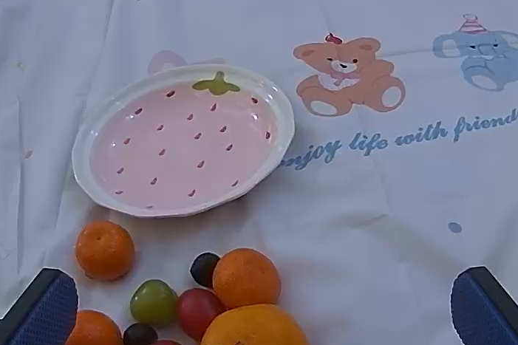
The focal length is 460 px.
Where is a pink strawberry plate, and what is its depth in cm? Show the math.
Position in the image: (185, 139)
Opposite edges: (79, 183), (287, 98)
Span in pixels = √((287 − 79)² + (183 − 98)²) = 225 px
Physical span ≈ 19.9 cm
Depth = focal length × physical span / span in pixels = 460 × 19.9 / 225 = 40.7 cm
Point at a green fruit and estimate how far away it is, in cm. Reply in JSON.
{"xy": [153, 303], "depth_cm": 27.8}
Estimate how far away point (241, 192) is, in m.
0.336
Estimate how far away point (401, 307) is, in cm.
26.6
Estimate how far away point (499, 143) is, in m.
0.352
